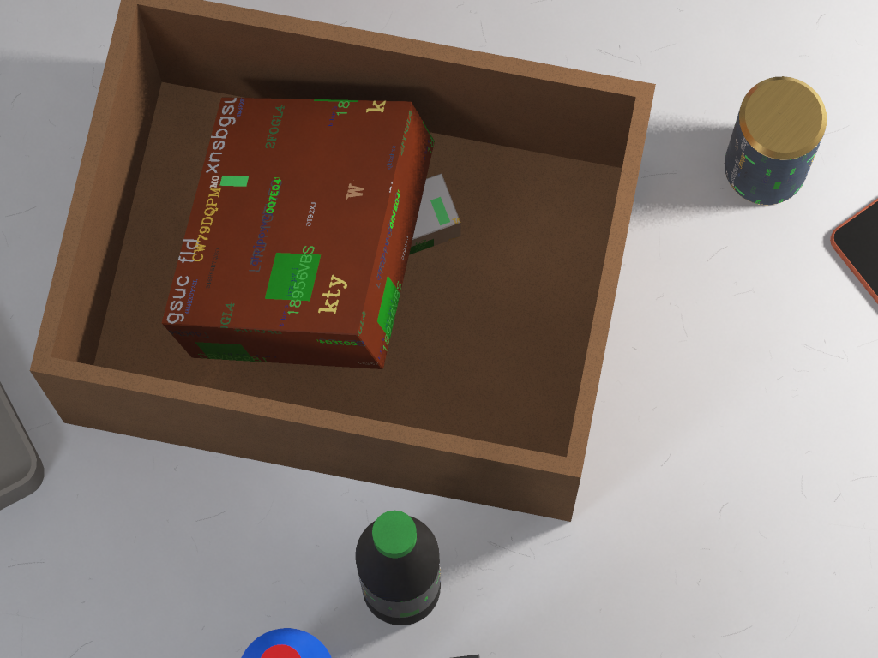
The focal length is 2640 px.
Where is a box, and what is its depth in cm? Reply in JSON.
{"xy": [300, 231], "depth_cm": 196.4}
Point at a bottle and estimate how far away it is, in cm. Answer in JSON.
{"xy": [399, 568], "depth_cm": 184.0}
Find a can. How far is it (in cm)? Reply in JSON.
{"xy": [774, 140], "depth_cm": 197.6}
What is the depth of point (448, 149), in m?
2.101
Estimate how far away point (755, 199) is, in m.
2.076
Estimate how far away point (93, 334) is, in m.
2.031
